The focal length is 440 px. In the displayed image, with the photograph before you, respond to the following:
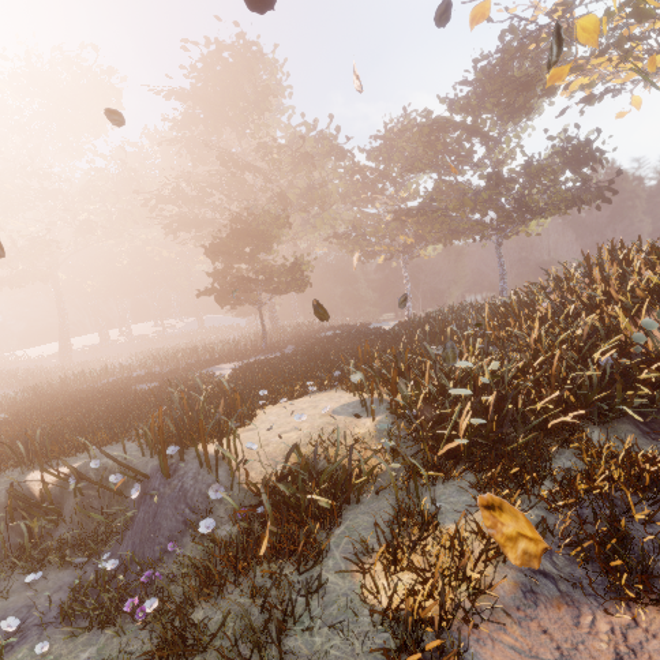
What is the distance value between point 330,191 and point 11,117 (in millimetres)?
35798

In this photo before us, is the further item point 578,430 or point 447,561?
point 578,430

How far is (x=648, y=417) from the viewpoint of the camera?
8.43 m

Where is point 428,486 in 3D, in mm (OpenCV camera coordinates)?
(1473, 2334, 6568)

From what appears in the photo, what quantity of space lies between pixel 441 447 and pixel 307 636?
12.3 feet

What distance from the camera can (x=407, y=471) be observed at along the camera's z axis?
7.55 m

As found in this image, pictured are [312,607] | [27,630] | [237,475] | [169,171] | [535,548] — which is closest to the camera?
[535,548]

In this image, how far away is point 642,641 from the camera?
429 centimetres

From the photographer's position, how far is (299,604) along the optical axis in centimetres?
483

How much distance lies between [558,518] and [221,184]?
36.0 m

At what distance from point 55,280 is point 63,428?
1891 inches

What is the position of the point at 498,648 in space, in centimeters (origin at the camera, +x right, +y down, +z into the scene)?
(154, 292, 404)

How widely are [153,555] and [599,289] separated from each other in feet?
41.2

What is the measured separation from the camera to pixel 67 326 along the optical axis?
52441 millimetres

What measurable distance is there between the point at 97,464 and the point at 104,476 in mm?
324

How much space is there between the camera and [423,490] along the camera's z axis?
23.1 ft

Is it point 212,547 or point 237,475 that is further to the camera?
point 237,475

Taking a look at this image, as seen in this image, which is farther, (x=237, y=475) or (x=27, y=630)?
(x=237, y=475)

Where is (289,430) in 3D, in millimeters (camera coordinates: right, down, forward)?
(-870, 2142, 9327)

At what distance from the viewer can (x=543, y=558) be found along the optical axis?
17.2 feet

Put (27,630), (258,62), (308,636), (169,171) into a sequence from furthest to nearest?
(169,171), (258,62), (27,630), (308,636)

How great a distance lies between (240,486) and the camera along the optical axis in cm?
747

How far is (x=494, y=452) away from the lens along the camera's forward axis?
752 centimetres
